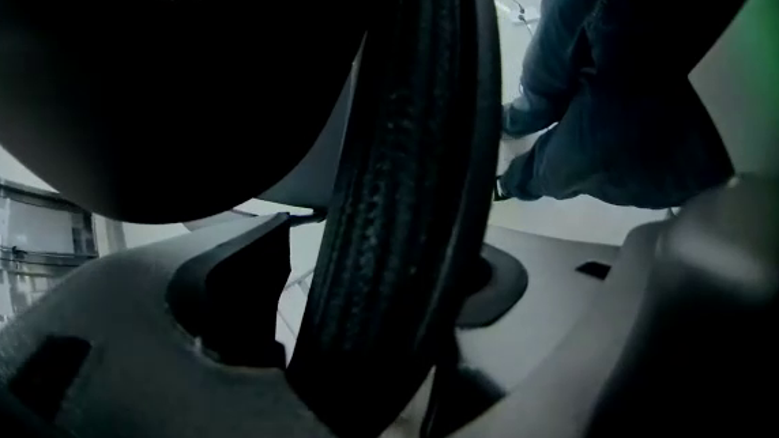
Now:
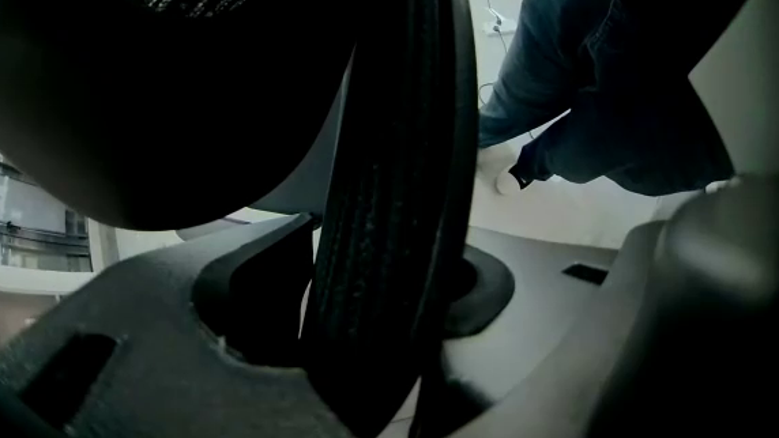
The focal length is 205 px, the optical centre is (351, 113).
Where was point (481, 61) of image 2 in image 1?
[512, 50]
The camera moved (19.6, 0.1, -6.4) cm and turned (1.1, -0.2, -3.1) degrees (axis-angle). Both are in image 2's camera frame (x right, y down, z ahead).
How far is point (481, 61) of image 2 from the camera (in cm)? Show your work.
Same point in image 1: (512, 50)
Lens distortion: too large to triangulate
Depth ≈ 103.4 cm
